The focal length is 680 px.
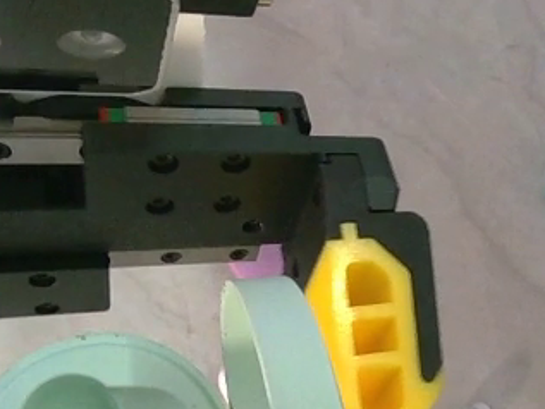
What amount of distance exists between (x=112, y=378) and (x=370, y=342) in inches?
2.44

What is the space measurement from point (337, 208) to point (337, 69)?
0.422 metres

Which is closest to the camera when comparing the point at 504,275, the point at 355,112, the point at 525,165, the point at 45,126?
the point at 45,126

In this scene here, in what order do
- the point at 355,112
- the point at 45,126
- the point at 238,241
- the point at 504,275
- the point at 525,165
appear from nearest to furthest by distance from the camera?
the point at 45,126
the point at 238,241
the point at 504,275
the point at 525,165
the point at 355,112

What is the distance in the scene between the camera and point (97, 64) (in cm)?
11.0

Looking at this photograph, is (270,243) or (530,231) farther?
(530,231)

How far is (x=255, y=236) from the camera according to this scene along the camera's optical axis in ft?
0.569

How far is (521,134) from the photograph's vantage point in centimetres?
50.7

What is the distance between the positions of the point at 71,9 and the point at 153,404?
58 mm

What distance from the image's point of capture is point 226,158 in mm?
151

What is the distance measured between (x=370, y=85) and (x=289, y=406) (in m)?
0.492

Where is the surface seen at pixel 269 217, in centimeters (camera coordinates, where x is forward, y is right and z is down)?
(16.9, -0.1, 0.3)

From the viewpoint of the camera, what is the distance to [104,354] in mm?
104

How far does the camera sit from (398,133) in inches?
20.21

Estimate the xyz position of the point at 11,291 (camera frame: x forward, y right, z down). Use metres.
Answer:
(0.164, -0.061, 0.021)

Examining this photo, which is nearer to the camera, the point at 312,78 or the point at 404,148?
the point at 404,148

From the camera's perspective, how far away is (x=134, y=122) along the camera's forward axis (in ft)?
0.493

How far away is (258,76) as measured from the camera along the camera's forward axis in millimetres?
552

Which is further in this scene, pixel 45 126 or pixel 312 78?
pixel 312 78

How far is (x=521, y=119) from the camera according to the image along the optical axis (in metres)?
0.516

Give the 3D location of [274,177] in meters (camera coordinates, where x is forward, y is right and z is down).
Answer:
(0.158, 0.001, -0.006)

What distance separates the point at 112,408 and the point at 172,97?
8.2 cm

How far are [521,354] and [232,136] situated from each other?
31.9 centimetres
